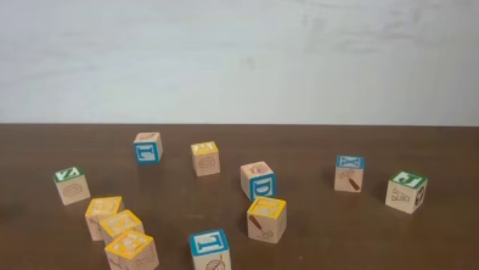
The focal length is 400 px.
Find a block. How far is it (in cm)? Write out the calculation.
Pixel: (210, 252)
Edge pixels: (192, 259), (228, 253)
Apparent span = sqrt((228 - 192)^2 + (259 - 253)^2) = 36 px
Physical span: about 3.0 cm
Distance from the camera = focal length * physical span / apparent span = 400 * 3.0 / 36 = 33.3 cm
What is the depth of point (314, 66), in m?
0.59
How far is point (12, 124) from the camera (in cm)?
68.3
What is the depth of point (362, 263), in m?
0.35
